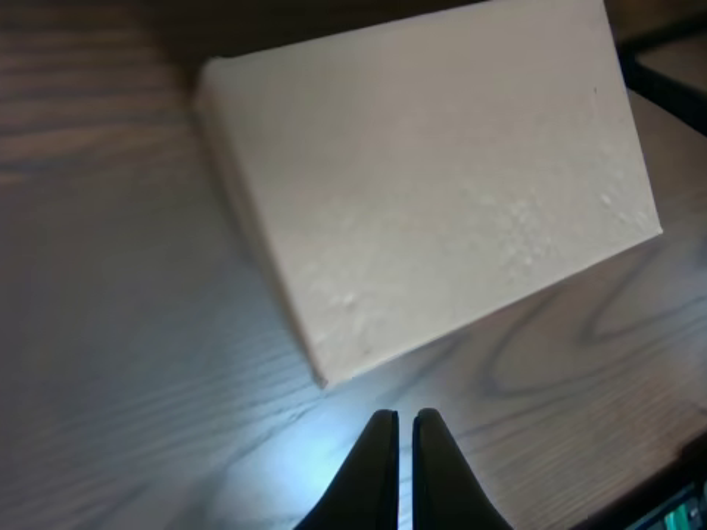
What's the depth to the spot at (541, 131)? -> 22.1 cm
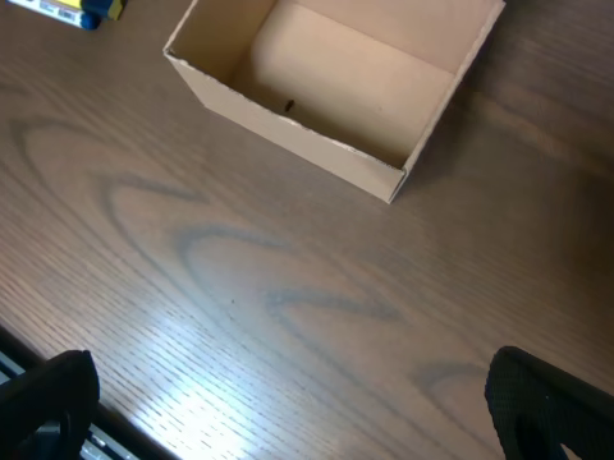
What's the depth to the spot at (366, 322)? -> 34.7 cm
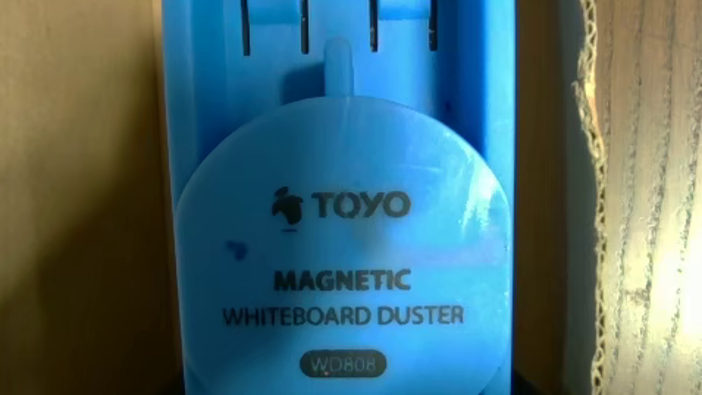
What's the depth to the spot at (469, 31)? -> 7.7 cm
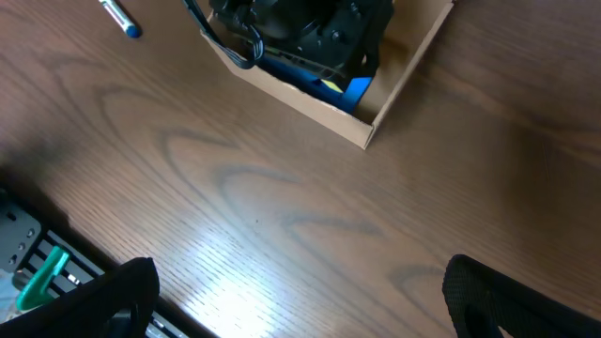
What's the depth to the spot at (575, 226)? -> 31.7 cm
